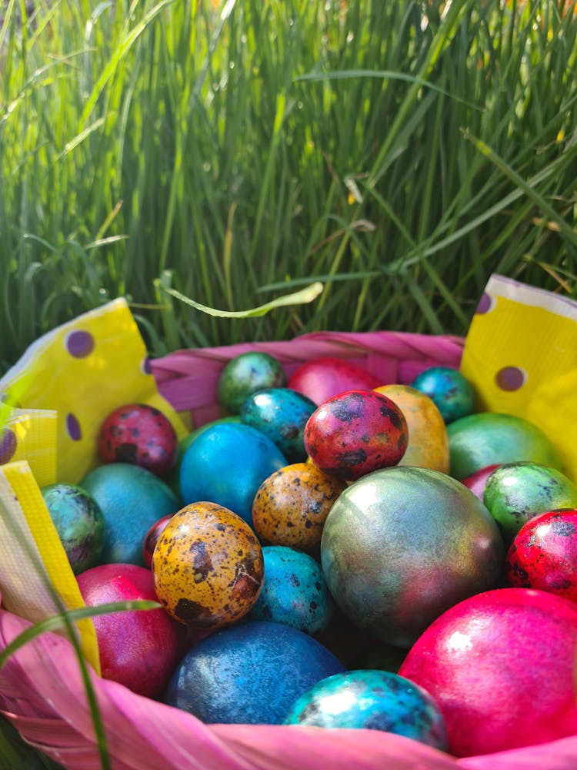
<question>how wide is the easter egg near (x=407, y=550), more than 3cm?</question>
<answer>Yes.</answer>
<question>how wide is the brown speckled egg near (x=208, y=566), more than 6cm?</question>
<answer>No.</answer>
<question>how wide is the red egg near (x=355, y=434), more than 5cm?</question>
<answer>No.</answer>
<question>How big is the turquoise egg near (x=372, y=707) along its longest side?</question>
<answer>About 3.2cm.</answer>
